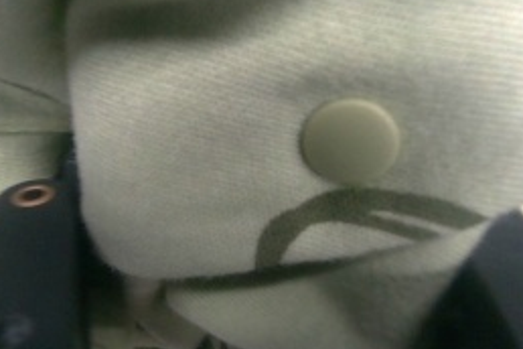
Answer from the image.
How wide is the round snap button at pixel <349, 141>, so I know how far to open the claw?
1.3 centimeters

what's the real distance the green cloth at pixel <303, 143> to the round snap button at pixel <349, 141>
0.6 centimeters

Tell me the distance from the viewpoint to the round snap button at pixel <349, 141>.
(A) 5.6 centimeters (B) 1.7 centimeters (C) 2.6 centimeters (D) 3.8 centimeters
A

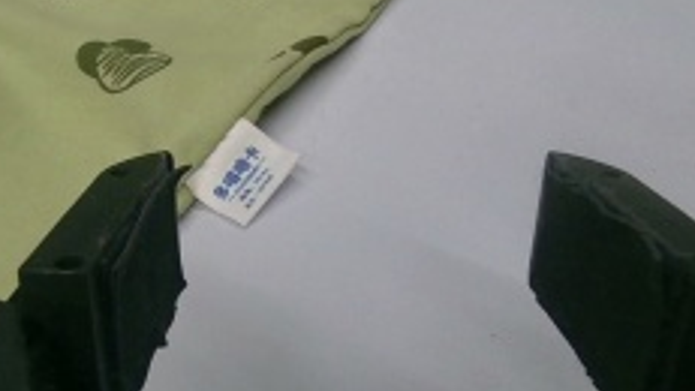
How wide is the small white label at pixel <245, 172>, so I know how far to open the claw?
2.0 centimeters

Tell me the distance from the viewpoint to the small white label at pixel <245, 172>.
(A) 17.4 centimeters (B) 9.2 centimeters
A

